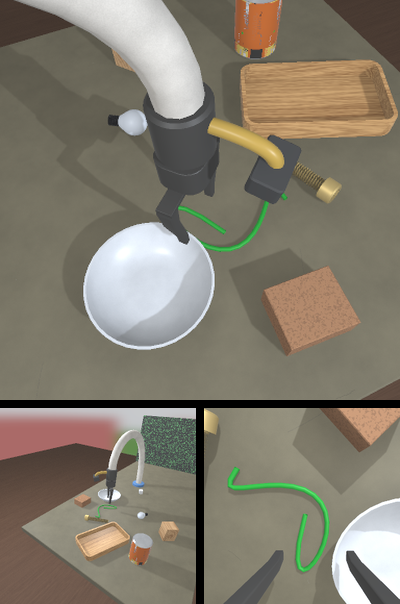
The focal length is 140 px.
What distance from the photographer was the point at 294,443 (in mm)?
168

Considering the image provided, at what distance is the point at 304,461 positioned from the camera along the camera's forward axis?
171 mm

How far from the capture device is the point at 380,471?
0.161 metres

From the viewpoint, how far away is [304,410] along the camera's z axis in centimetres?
16.0

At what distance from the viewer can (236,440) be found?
0.176 meters
